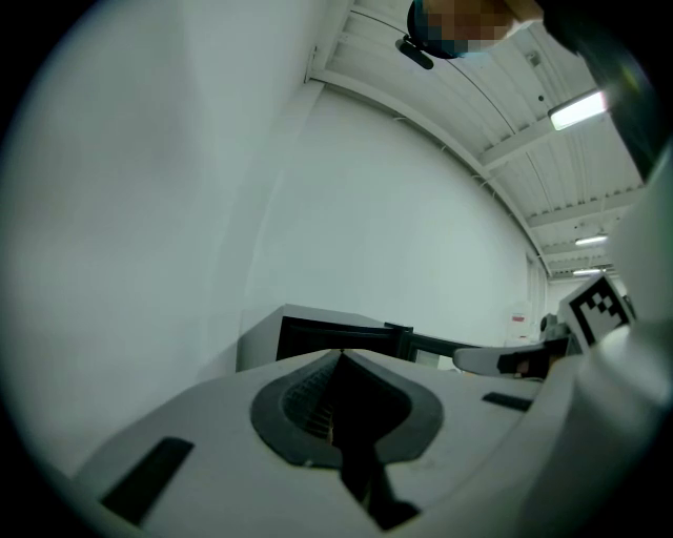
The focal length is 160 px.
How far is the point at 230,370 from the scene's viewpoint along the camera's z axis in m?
0.562

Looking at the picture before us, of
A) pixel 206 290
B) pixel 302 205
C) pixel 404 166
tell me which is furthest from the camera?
pixel 404 166

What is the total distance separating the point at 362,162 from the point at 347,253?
0.622 metres

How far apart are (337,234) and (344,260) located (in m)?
0.135

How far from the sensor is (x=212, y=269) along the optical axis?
1.887 ft

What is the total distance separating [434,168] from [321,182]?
111.3cm

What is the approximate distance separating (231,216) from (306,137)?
2.161ft

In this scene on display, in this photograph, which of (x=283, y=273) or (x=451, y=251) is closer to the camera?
(x=283, y=273)

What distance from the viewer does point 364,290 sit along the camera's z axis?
82.0cm

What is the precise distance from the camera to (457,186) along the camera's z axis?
124.6 centimetres

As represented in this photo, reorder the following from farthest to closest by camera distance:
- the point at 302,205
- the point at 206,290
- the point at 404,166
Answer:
the point at 404,166 → the point at 302,205 → the point at 206,290

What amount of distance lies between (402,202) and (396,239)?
275 millimetres

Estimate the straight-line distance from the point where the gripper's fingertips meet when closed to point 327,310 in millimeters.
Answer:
628

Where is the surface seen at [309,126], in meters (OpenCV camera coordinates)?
(-0.176, -0.917, 0.801)

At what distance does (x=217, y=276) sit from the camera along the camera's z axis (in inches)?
22.88

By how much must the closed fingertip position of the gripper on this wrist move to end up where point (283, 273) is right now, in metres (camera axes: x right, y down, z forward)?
(-0.253, -0.036, 0.588)

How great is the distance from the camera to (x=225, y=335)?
57.3cm

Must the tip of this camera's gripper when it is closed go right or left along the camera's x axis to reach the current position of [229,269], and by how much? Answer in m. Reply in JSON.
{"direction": "left", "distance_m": 0.469}

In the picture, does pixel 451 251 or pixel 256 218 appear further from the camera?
pixel 451 251

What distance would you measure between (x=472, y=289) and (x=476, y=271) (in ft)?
0.645

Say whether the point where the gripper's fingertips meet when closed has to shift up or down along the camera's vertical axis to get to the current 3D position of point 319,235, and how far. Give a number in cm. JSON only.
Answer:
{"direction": "up", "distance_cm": 22.1}

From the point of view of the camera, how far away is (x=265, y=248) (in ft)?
2.232

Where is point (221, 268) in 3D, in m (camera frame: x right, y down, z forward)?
(-0.496, -0.007, 0.591)

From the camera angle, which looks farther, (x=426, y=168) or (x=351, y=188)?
(x=426, y=168)

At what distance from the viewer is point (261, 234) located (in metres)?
0.678

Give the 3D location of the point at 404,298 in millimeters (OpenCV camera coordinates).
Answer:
(401, 174, 901)

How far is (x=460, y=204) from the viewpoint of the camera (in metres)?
1.214
